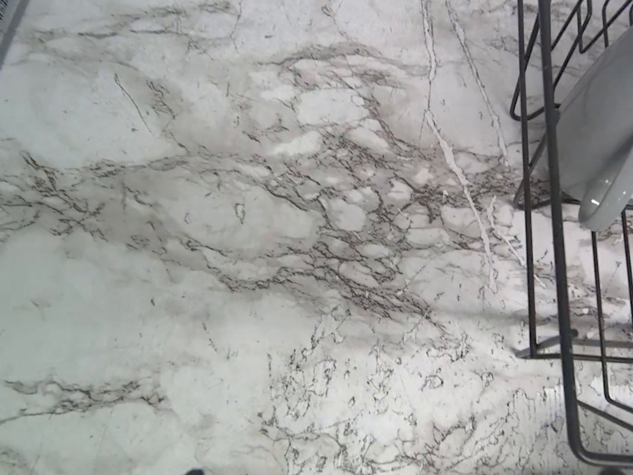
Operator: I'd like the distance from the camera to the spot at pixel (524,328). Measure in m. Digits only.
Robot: 0.258
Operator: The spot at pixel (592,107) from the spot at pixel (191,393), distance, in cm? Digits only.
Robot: 30.6
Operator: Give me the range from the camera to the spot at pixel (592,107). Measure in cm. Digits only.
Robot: 21.4
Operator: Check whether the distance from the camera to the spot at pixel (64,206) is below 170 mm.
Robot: no
